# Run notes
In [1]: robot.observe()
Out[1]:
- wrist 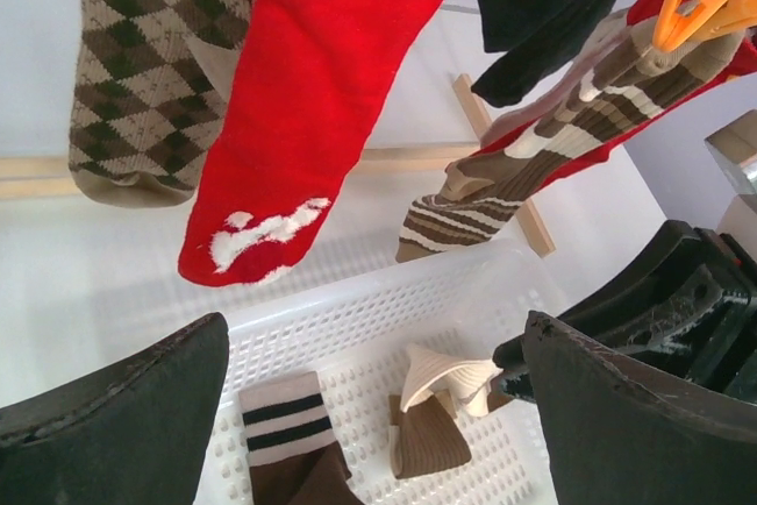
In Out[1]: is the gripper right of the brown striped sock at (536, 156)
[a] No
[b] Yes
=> [a] No
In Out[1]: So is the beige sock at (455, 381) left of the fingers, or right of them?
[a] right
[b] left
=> [a] right
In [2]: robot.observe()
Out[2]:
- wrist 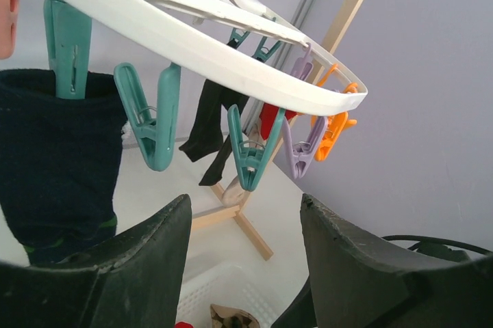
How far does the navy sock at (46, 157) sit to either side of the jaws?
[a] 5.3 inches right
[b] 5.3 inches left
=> [b] 5.3 inches left
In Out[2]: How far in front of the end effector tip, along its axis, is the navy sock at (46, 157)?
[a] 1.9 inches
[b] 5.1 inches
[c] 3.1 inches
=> [a] 1.9 inches
